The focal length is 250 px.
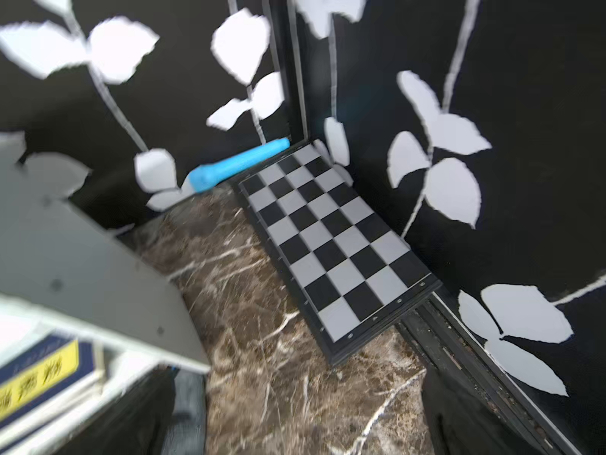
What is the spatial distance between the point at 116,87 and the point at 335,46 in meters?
0.331

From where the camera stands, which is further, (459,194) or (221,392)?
(221,392)

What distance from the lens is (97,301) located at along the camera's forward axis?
0.208 meters

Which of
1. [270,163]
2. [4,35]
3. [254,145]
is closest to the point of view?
[4,35]

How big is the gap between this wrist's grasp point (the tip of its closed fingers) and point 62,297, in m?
0.194

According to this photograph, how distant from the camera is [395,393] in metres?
0.323

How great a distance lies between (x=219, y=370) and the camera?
358mm

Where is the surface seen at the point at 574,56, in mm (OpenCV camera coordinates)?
(172, -101, 170)

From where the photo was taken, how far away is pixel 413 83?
0.927 ft

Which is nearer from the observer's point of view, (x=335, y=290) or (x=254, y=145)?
(x=335, y=290)

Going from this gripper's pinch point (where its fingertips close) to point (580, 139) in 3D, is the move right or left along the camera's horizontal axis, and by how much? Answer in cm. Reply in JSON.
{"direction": "right", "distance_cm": 19.1}

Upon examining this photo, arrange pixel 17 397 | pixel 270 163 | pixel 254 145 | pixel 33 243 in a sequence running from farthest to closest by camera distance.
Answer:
pixel 254 145, pixel 270 163, pixel 17 397, pixel 33 243

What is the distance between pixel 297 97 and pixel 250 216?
25.4cm

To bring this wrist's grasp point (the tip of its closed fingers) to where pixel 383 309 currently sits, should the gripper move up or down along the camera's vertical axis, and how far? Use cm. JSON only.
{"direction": "down", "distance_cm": 4.8}

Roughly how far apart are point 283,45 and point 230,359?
486 millimetres

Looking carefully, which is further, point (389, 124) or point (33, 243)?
point (389, 124)

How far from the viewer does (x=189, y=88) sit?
43.4 cm

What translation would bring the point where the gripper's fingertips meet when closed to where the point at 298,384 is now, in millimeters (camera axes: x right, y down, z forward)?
(-8, 144, 247)

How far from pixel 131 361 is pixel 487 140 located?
39.3cm

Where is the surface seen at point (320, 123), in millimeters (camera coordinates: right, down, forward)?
(33, -193, 515)

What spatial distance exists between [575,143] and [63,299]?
0.379 meters

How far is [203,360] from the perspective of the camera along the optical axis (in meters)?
0.349

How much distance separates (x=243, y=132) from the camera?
0.543 metres

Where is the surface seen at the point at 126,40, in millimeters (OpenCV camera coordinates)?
(-247, -244, 353)

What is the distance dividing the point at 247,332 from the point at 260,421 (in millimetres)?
108

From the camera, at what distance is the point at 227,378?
1.153 ft

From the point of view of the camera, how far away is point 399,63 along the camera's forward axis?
0.940 ft
